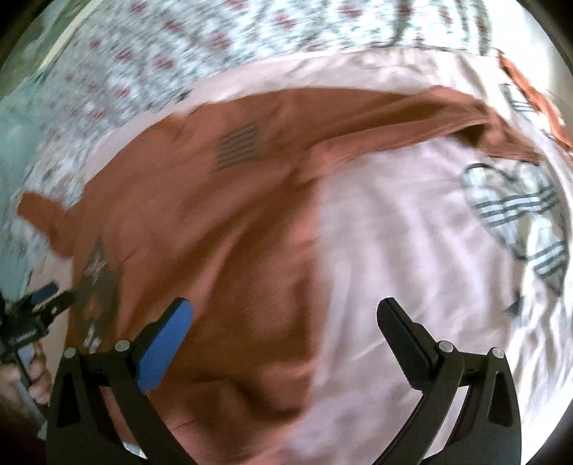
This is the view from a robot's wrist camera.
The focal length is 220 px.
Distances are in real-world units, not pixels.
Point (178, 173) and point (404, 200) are 29 cm apart.
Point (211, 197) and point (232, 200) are 3 cm apart.
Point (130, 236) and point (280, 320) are 25 cm apart.
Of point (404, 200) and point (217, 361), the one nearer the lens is point (217, 361).
